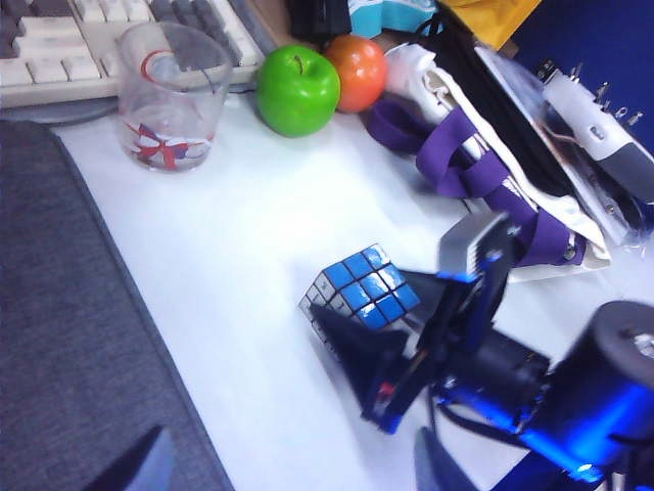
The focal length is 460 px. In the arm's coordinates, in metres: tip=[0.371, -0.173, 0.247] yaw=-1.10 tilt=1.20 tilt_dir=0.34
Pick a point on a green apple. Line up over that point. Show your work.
Green apple: at (297, 91)
Where the gripper would land: below the image
Offset right in the image ~ 0.019 m
Offset up in the image ~ 0.341 m
Image right, in the arm's axes = (cos(yaw), sin(yaw)) = (cos(-1.10), sin(-1.10)) = (0.454, -0.891)
Image up, in the arm's axes = (-sin(yaw), cos(yaw)) = (0.891, 0.454)
Move = offset right * image right + offset up * image up = 0.019 * (0.454, -0.891) + 0.341 * (0.891, 0.454) = (0.312, 0.138) m
Target = tip + move = (0.371, -0.173) + (0.312, 0.138) = (0.683, -0.035) m
Length of the move = sqrt(0.312**2 + 0.138**2) = 0.341 m
Lined up to begin with (within 0.02 m)? 0.341 >= 0.02, so no
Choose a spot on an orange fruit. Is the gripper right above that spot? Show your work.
Orange fruit: at (357, 72)
Where the gripper would land: below the image
Offset right in the image ~ 0.076 m
Offset up in the image ~ 0.402 m
Image right, in the arm's axes = (cos(yaw), sin(yaw)) = (cos(-1.10), sin(-1.10)) = (0.454, -0.891)
Image up, in the arm's axes = (-sin(yaw), cos(yaw)) = (0.891, 0.454)
Move = offset right * image right + offset up * image up = 0.076 * (0.454, -0.891) + 0.402 * (0.891, 0.454) = (0.393, 0.115) m
Target = tip + move = (0.371, -0.173) + (0.393, 0.115) = (0.764, -0.058) m
Length of the move = sqrt(0.393**2 + 0.115**2) = 0.409 m
Lined up (within 0.02 m)? 0.409 >= 0.02, so no
